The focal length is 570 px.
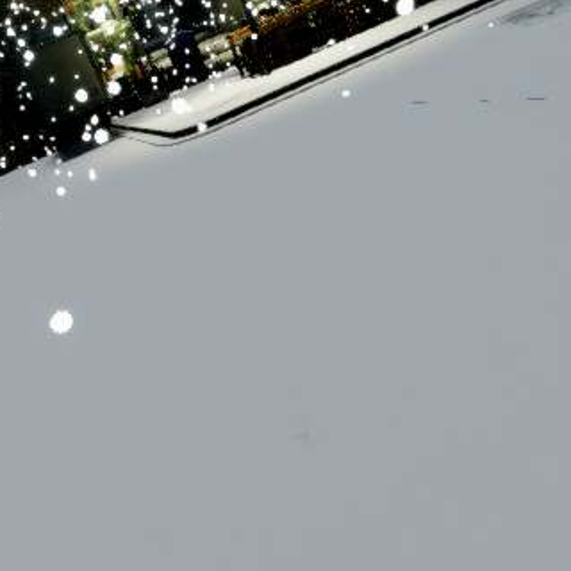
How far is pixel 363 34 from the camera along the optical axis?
20024 mm

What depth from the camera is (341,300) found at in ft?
14.2

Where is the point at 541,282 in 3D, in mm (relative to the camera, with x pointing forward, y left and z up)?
(3755, -1521, 22)

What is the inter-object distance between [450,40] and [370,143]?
7.34 m

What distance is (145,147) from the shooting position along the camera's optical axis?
53.5 feet

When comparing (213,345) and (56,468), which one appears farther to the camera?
(213,345)

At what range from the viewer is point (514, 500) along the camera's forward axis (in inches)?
95.7

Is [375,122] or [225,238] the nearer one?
[225,238]

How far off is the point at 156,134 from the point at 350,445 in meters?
15.9

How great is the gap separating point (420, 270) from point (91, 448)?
2628 millimetres

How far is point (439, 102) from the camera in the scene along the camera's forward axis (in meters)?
8.77

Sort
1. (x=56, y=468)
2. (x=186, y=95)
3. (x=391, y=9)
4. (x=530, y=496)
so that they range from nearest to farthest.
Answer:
1. (x=530, y=496)
2. (x=56, y=468)
3. (x=391, y=9)
4. (x=186, y=95)

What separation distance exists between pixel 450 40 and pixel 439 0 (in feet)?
28.1

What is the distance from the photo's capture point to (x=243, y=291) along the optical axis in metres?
5.00

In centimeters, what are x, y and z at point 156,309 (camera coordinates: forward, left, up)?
(527, 124, -22)

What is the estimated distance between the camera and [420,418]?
2.99 m

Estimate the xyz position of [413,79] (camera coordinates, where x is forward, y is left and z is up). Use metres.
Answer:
(11.08, -2.30, 3.88)

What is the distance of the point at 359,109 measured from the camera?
406 inches

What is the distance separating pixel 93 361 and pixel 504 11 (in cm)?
1424

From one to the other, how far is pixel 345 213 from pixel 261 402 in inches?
115

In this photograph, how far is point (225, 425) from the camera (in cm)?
339

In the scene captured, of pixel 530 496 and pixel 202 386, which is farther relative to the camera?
pixel 202 386

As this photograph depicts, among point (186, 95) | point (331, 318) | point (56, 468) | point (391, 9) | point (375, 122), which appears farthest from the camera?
point (186, 95)
